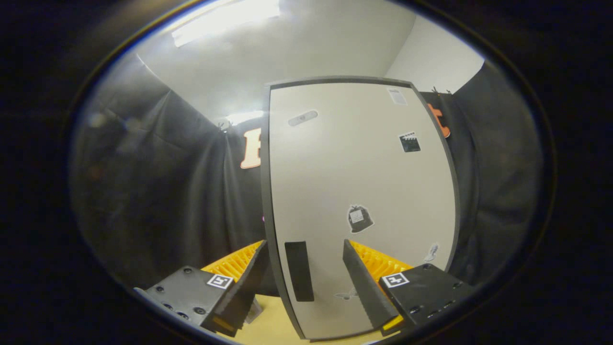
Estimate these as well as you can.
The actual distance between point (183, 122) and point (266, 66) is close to 127.7 centimeters.
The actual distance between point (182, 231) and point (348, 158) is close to 73.7 centimeters.
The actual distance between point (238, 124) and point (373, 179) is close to 103.9 centimeters.
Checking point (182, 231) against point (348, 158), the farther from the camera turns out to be point (182, 231).
